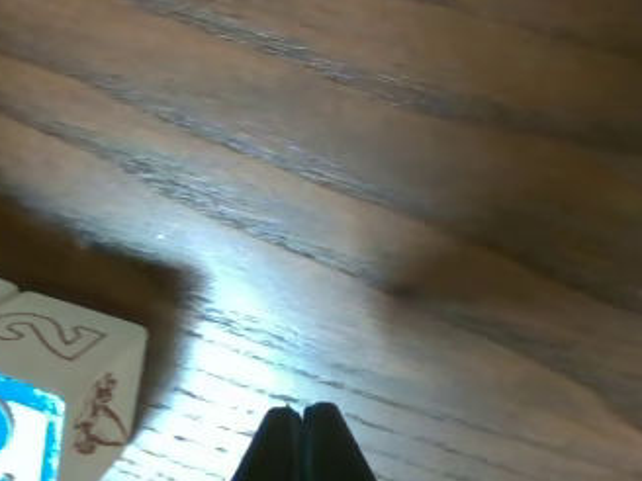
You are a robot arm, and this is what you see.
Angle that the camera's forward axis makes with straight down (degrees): 18
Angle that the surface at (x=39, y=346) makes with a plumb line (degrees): 1
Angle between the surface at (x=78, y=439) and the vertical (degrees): 1
